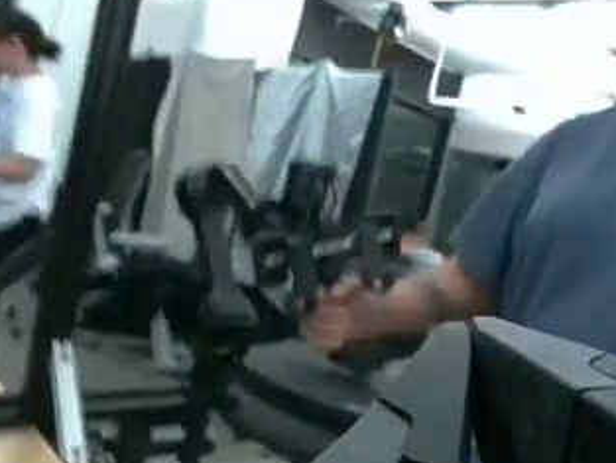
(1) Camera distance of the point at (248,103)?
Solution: 2956 mm
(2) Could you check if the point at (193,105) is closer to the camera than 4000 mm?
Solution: yes
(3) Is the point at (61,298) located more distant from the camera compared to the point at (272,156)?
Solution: no
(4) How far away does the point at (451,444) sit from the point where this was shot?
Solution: 63 mm
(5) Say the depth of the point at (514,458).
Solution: 73 mm
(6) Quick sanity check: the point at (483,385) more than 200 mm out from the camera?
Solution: no
